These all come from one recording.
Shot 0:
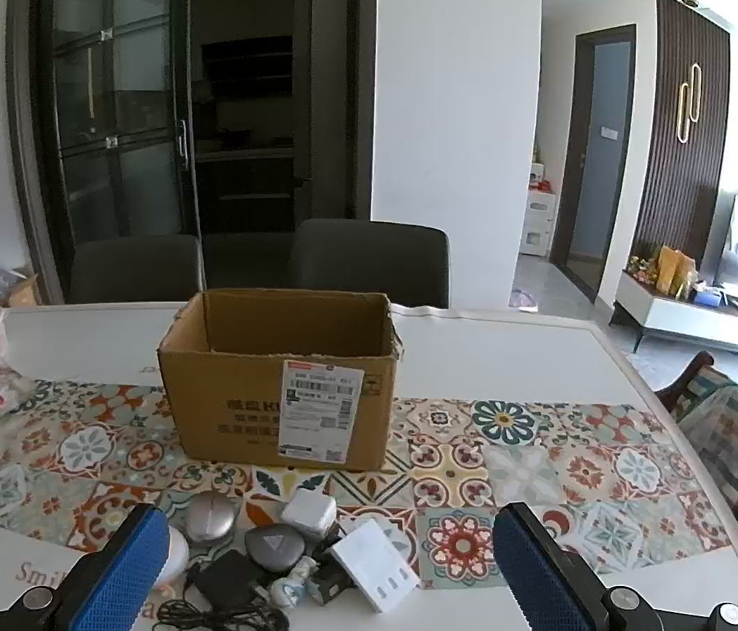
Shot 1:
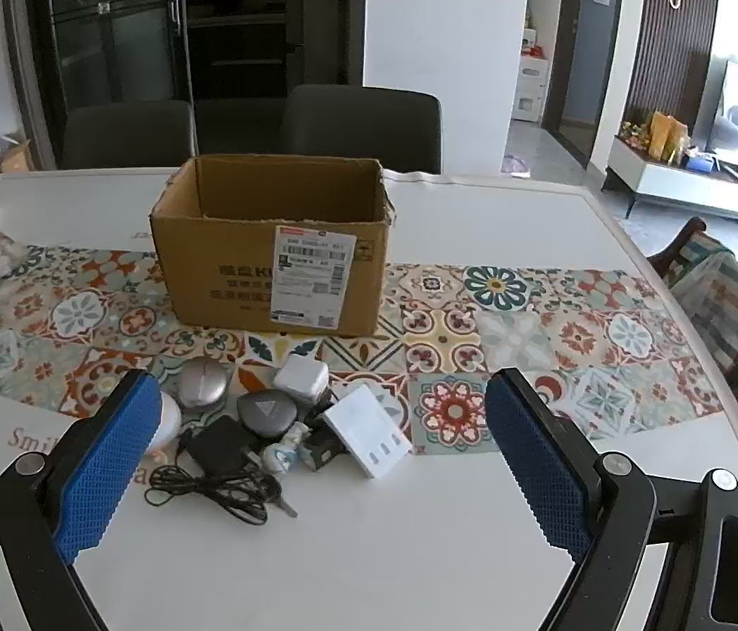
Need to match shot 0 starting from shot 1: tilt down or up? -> up
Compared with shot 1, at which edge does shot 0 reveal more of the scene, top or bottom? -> top
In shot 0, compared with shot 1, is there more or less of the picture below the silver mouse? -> less
